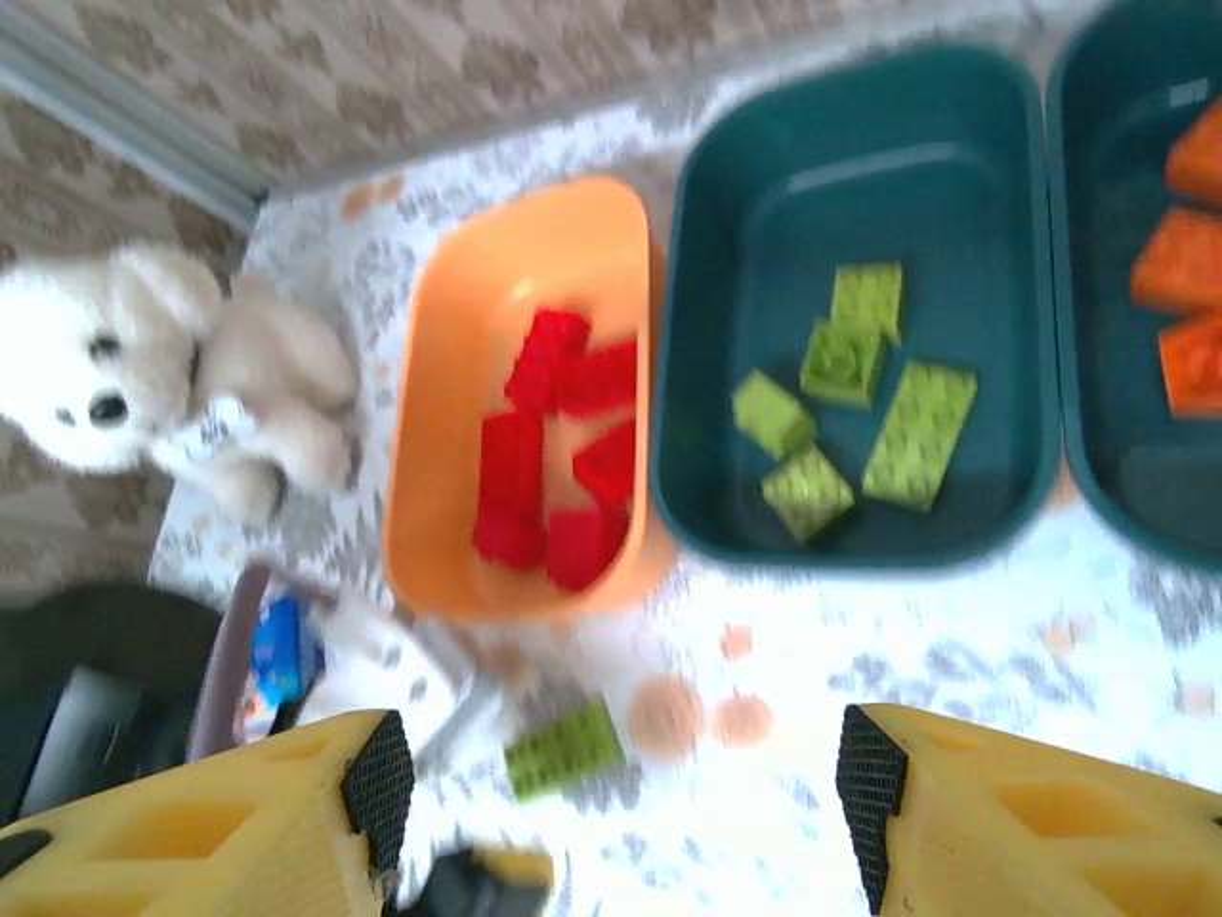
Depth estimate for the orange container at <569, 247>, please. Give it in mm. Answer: 466 millimeters.
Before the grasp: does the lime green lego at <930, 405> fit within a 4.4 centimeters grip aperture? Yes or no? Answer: Yes.
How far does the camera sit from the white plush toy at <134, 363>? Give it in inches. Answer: 16.7 inches.
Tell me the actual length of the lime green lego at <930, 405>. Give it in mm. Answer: 68 millimeters.
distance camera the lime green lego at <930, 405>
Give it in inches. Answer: 13.4 inches.
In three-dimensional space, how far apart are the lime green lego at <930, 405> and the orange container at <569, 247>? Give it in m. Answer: 0.240 meters.
